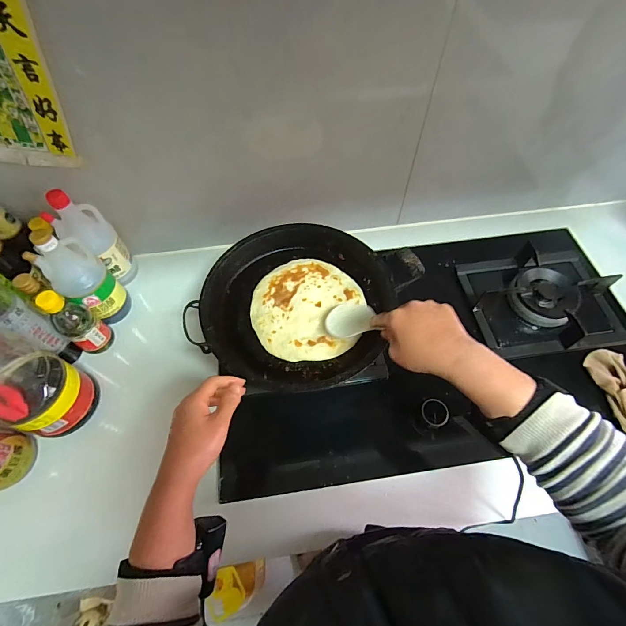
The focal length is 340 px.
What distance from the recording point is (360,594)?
0.787ft

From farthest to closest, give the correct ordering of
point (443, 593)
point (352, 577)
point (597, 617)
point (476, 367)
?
point (476, 367), point (352, 577), point (443, 593), point (597, 617)

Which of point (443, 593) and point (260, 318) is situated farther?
point (260, 318)

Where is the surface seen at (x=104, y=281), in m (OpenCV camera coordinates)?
(-0.379, -0.057, 0.621)

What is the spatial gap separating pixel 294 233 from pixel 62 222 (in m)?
0.405

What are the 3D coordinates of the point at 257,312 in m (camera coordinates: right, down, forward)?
(-0.094, -0.001, 0.581)

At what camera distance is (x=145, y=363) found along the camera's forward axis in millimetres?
755

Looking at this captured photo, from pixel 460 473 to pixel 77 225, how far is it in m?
0.763

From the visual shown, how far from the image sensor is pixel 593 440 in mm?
296

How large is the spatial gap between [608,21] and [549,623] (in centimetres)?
112.2

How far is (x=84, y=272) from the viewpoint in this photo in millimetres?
586

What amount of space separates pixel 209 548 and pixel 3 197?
0.686 metres

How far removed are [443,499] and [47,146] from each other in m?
0.831

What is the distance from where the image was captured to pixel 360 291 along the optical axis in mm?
600

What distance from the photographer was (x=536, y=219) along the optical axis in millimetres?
817

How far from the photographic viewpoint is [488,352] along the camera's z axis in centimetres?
35.0

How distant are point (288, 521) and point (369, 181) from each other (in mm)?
629

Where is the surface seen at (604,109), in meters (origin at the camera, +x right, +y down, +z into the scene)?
(0.637, -0.445, 0.748)

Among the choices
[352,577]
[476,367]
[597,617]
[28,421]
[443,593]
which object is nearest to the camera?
[597,617]

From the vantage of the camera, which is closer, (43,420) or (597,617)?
(597,617)

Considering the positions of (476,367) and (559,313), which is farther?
(559,313)

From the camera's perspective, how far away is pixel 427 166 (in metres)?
0.696

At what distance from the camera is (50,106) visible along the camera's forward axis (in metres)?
0.485
